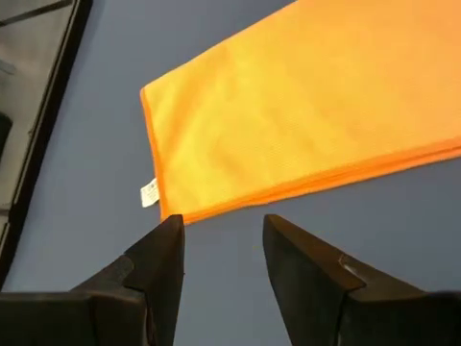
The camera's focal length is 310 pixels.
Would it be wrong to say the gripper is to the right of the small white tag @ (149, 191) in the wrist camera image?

no

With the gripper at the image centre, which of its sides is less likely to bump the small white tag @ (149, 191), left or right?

right

